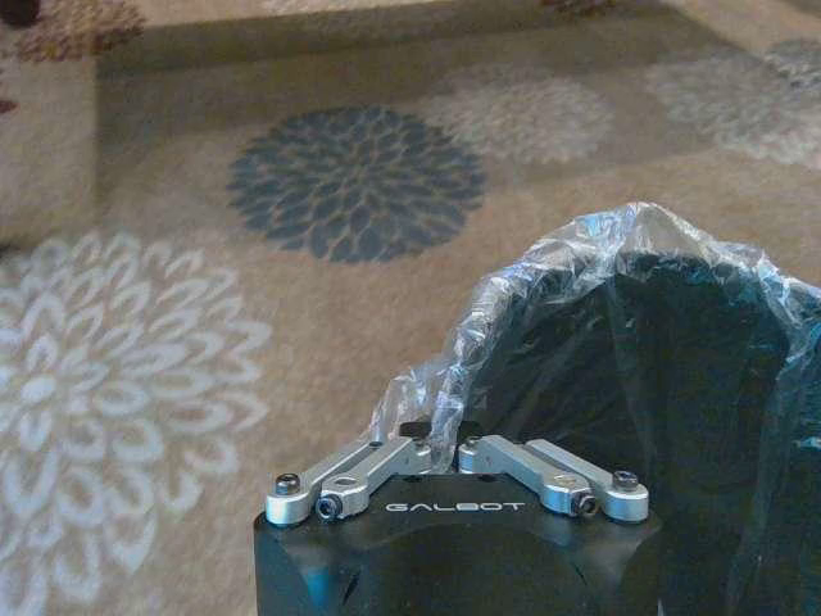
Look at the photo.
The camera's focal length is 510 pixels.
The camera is 460 mm above the floor.
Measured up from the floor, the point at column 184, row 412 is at 0 mm.
